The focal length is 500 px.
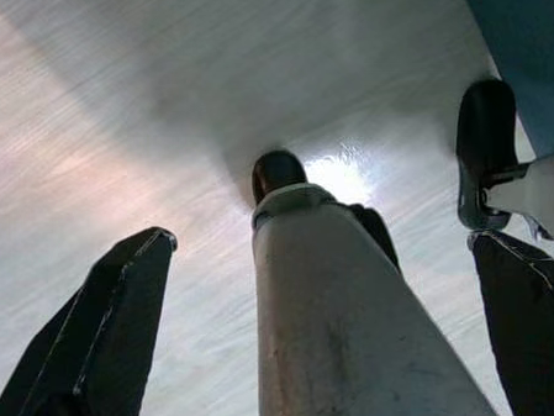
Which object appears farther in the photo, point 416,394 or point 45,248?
point 45,248

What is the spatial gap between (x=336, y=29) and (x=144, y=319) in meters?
0.546

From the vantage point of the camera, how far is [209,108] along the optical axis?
59.2cm

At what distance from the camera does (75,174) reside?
0.599m

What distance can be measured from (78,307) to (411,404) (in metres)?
0.086

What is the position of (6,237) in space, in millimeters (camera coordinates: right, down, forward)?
(-321, 35, 605)

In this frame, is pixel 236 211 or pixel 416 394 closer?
pixel 416 394

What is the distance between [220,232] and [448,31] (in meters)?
0.364

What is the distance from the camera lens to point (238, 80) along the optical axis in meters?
0.588

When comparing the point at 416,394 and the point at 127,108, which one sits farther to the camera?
the point at 127,108

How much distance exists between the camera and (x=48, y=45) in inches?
22.07

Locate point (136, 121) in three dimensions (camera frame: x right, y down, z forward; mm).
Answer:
(-163, -101, 586)

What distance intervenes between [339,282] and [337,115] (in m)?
0.451

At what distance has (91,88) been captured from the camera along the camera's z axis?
1.884ft

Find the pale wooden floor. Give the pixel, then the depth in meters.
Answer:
[77, 110], 0.578 meters

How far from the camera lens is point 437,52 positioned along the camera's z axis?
1.951 feet

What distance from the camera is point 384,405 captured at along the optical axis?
4.97 inches

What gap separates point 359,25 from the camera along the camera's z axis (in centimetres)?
57.9
